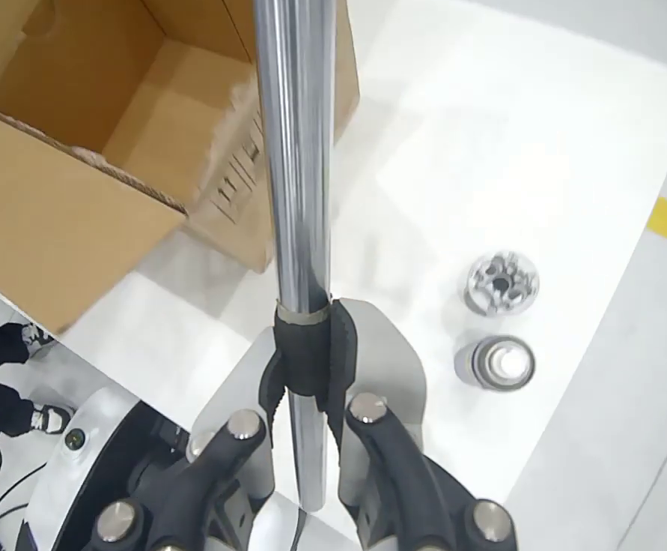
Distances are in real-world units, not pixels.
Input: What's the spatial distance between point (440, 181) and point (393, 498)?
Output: 39.1 cm
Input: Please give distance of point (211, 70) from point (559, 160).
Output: 44.3 cm
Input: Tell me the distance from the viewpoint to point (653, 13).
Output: 110.4 cm
